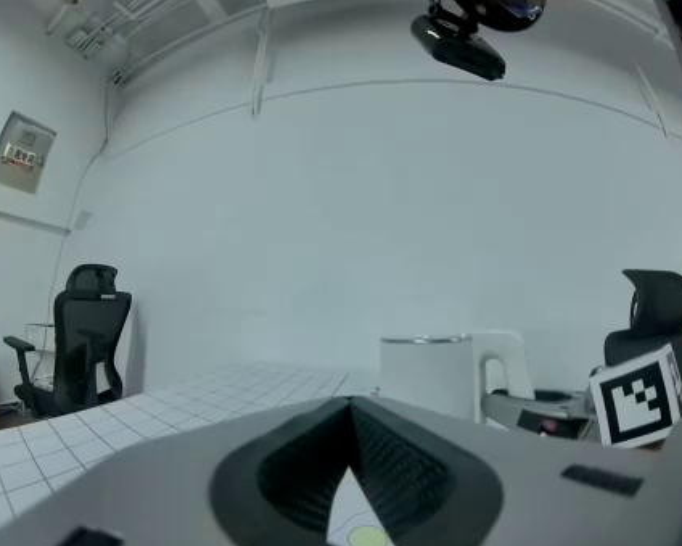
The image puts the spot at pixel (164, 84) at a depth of 1368 millimetres.
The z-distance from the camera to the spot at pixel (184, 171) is 1178 millimetres.
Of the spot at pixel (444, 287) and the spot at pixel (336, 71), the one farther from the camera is the spot at pixel (336, 71).
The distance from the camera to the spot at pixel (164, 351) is 1080 millimetres.
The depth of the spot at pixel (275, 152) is 1056 millimetres.
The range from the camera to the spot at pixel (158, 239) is 1162 millimetres.
